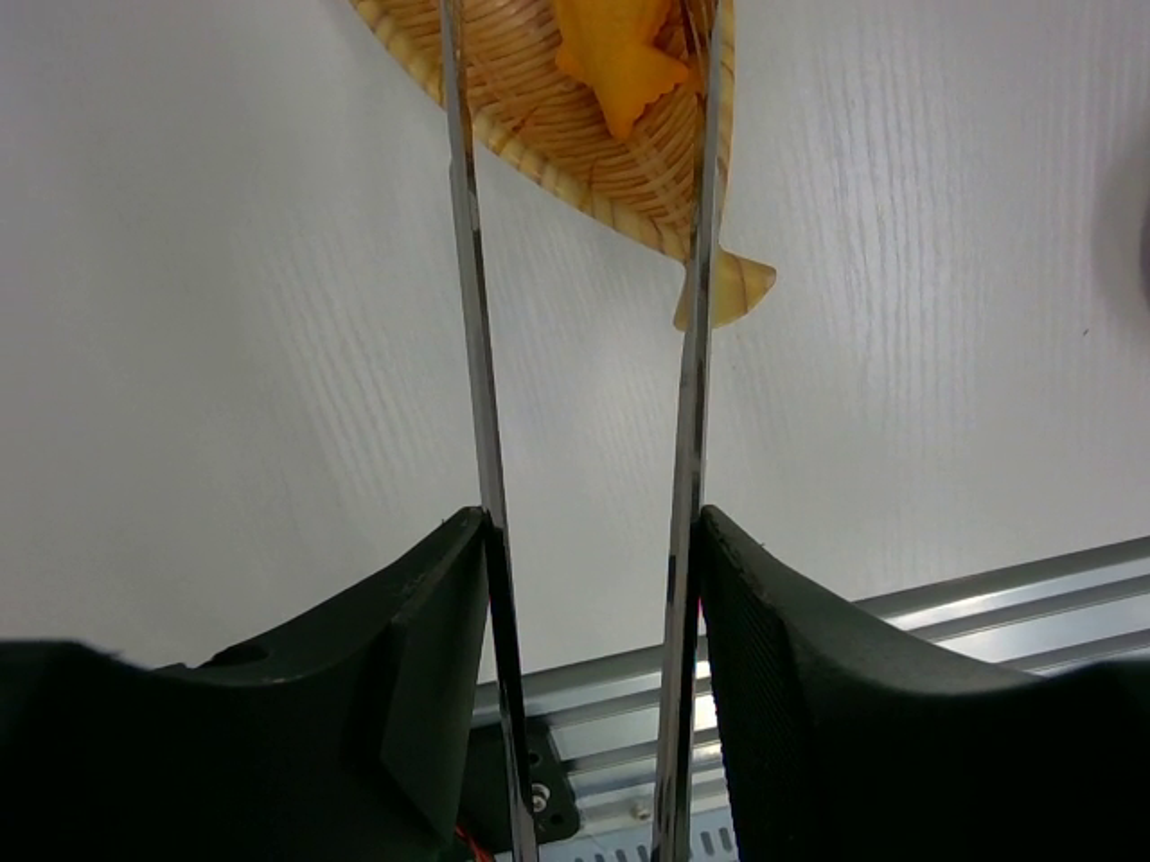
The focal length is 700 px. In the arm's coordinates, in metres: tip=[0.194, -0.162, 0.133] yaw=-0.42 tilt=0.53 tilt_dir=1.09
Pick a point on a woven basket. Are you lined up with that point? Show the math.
Woven basket: at (539, 126)
Where the gripper would land: (579, 375)
Offset right in the picture ≈ -0.012 m
Offset up in the picture ≈ 0.085 m
Picture right, in the arm's axes = (cos(yaw), sin(yaw)) = (cos(-0.42), sin(-0.42)) = (0.913, -0.408)
Picture up, in the arm's axes = (-sin(yaw), cos(yaw)) = (0.408, 0.913)
Move = offset right · picture right + offset up · picture up = -0.012 · (0.913, -0.408) + 0.085 · (0.408, 0.913) = (0.024, 0.083) m
New position = tip + move = (0.194, -0.162) + (0.024, 0.083) = (0.218, -0.079) m
Length of the move = √(0.024² + 0.083²) = 0.086 m
Lined up (within 0.02 m)? 0.086 ≥ 0.02, so no
